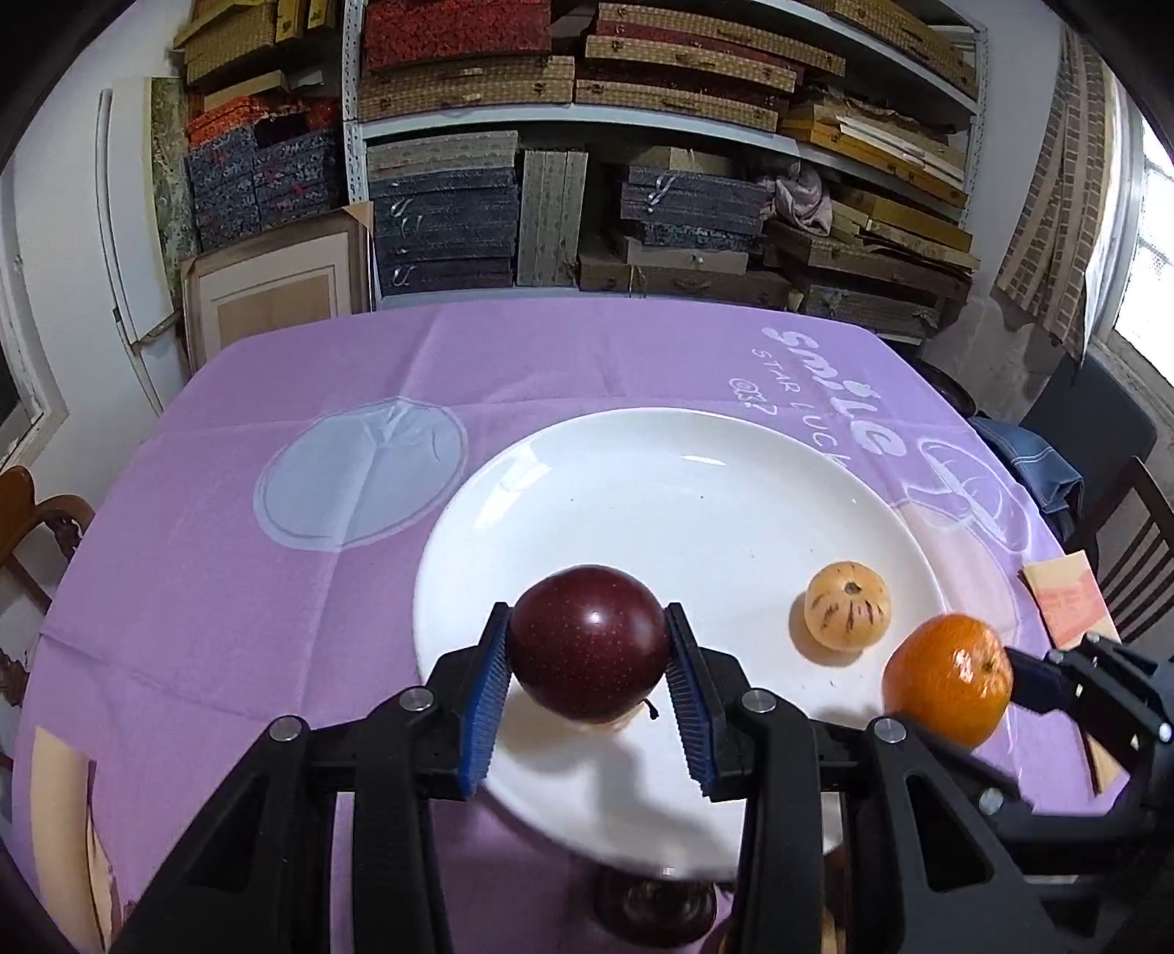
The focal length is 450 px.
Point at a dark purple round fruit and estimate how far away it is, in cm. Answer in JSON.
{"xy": [585, 641], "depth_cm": 9.5}
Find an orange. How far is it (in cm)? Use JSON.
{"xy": [947, 677], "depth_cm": 9.1}
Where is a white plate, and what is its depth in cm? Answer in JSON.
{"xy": [719, 511], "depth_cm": 26.2}
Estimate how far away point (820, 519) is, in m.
0.25
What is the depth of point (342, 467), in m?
0.29
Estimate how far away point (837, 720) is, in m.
0.17
